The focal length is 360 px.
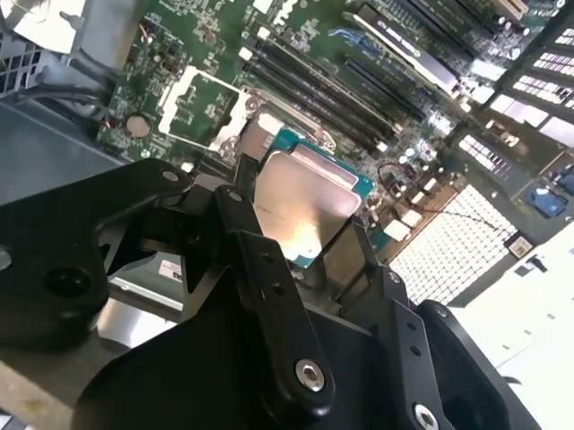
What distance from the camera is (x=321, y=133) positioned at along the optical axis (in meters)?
0.33

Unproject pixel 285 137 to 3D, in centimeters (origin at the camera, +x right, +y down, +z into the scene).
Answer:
(0.0, -2.8, 13.0)

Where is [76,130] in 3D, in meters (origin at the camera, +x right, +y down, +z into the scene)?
(-0.199, -0.080, 0.334)

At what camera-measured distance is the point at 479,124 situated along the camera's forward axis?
268mm

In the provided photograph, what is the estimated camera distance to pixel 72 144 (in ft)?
1.06

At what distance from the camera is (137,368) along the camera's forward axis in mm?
58

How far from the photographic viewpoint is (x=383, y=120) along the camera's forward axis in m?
0.31

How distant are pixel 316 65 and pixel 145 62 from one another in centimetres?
14.4

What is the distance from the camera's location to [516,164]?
0.26 meters

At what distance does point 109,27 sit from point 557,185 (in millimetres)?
366

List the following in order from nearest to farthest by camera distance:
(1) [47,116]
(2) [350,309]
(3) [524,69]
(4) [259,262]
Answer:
1. (4) [259,262]
2. (2) [350,309]
3. (3) [524,69]
4. (1) [47,116]

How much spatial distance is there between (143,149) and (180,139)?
0.04 m

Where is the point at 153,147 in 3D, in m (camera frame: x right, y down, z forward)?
(-0.127, -0.064, 0.338)

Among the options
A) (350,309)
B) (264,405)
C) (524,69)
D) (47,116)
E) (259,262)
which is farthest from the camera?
(47,116)

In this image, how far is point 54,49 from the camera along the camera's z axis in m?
0.22

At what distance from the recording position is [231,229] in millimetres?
93

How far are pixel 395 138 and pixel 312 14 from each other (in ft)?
0.42

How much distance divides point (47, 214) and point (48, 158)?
0.32 metres

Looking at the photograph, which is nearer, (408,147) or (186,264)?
(186,264)

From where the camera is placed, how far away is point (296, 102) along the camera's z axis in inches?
12.35

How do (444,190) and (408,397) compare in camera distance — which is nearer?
(408,397)
